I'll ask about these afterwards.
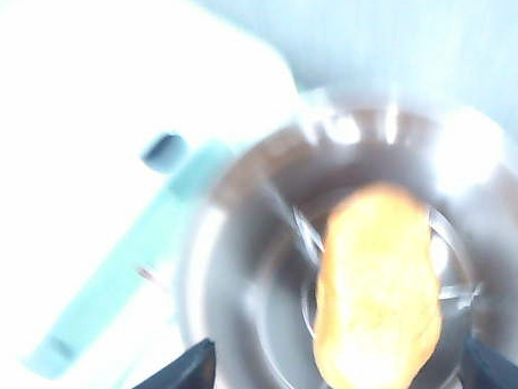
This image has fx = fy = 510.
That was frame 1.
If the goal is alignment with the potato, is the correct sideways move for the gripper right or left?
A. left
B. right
B
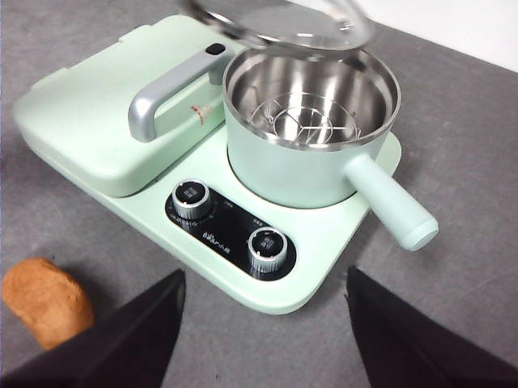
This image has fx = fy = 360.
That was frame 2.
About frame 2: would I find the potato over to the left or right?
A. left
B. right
A
